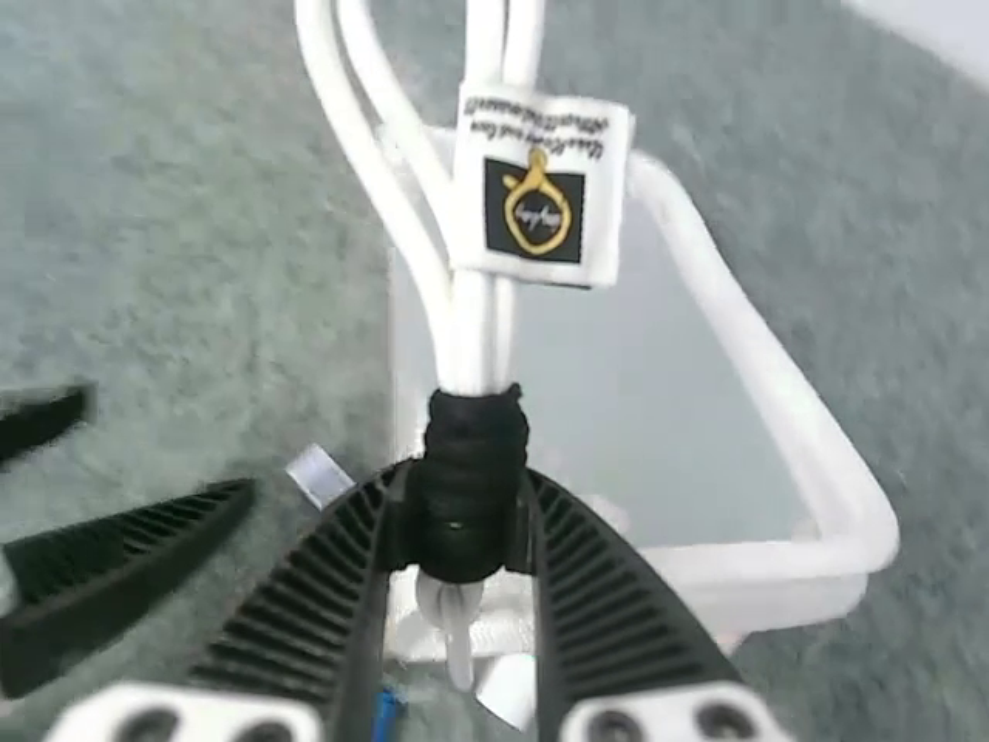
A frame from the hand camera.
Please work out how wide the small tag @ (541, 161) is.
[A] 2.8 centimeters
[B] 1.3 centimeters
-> A
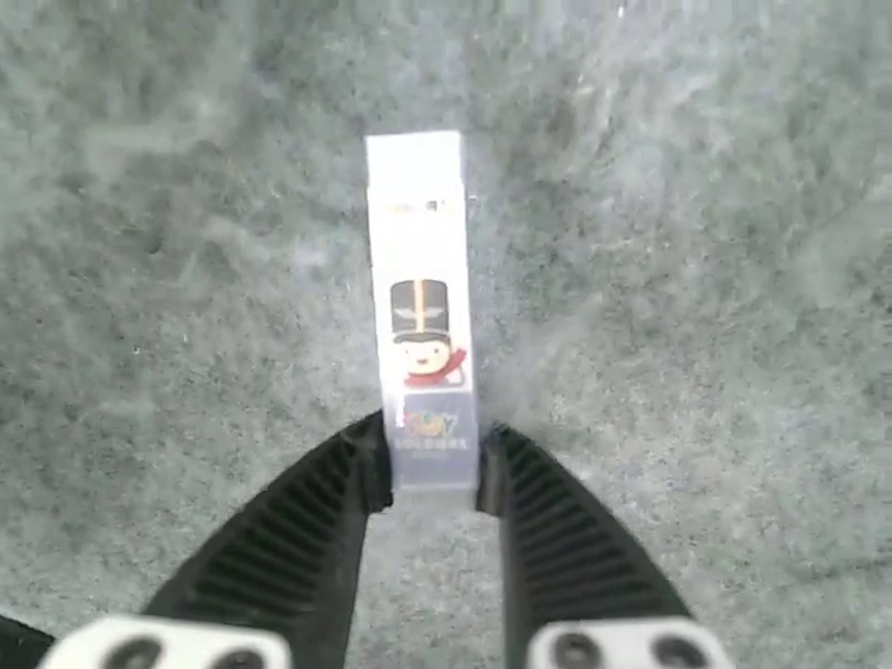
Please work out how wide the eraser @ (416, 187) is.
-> 1.8 centimeters
